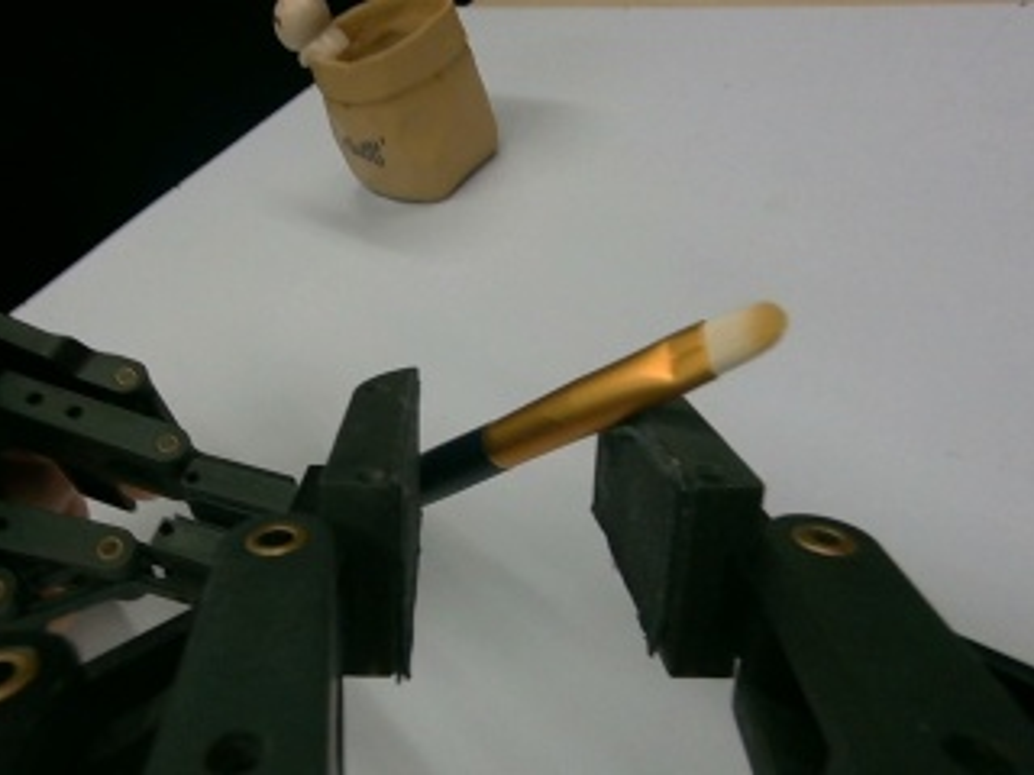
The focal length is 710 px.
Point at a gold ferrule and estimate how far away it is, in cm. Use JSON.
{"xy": [664, 369], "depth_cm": 7.9}
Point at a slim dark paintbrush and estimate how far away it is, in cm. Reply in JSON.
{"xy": [722, 343], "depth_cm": 7.5}
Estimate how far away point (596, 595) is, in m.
0.185
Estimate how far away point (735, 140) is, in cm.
29.4
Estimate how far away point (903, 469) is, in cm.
17.7
